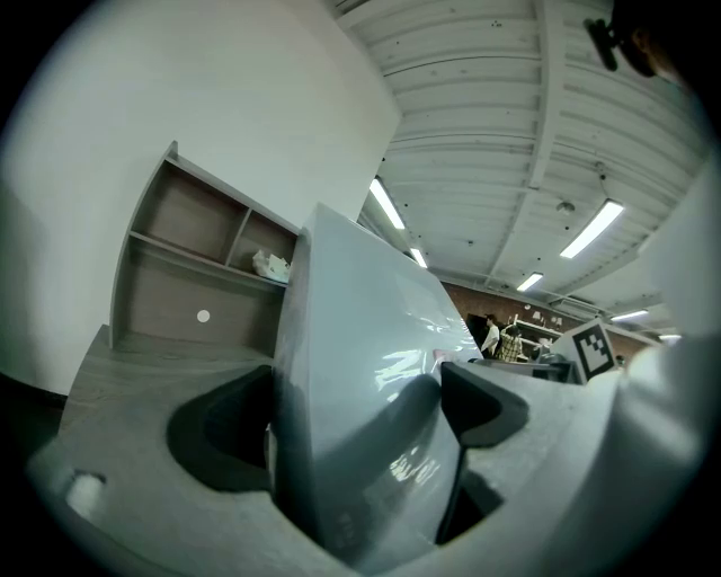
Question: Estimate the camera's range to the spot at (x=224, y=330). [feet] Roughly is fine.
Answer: Looks like 2 ft.

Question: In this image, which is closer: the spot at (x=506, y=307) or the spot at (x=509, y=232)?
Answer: The spot at (x=509, y=232) is nearer the lens.

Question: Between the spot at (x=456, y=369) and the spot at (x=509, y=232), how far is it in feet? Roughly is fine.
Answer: Close to 10 ft.

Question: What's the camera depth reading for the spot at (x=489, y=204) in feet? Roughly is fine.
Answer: 6 ft, roughly.

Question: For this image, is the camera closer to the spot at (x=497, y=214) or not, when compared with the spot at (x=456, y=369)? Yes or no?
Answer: No

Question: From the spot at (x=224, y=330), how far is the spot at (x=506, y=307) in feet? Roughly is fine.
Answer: My estimate is 20 ft.

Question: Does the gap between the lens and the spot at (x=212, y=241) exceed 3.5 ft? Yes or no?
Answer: No

